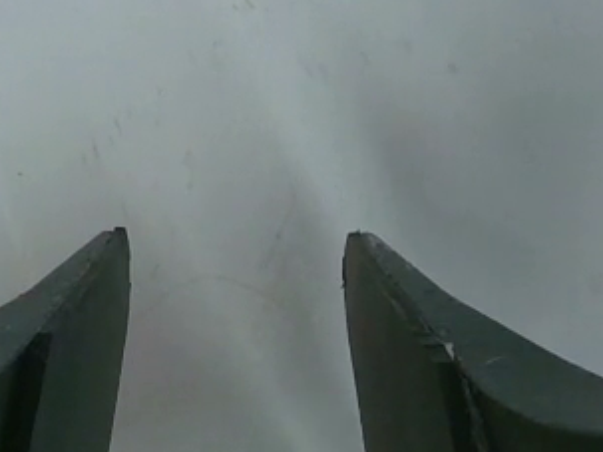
In this image, the depth of the spot at x=470, y=4 is roughly 21.3 cm.
The spot at x=576, y=126 and the spot at x=12, y=419 are 16.3 cm apart.
In camera coordinates, the spot at x=2, y=52 has a depth of 32.7 cm.
